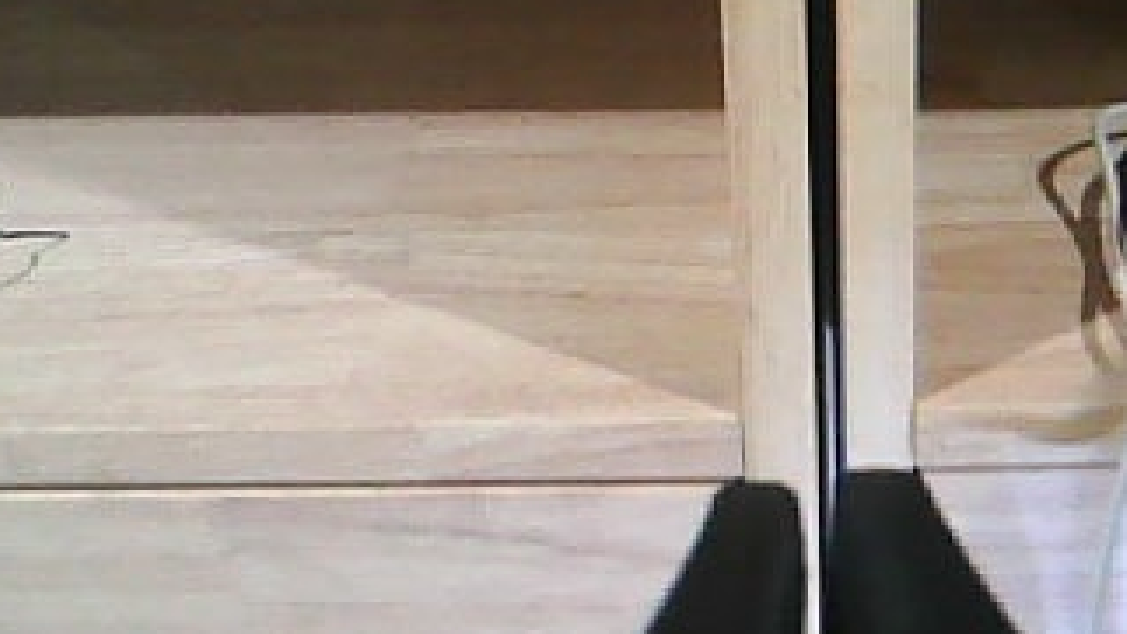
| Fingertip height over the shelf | 16 centimeters. |
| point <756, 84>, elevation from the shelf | 9 centimeters. |
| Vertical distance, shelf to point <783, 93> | 9 centimeters. |
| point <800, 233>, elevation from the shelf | 5 centimeters. |
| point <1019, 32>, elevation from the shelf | 0 centimeters. |
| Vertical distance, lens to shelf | 24 centimeters. |
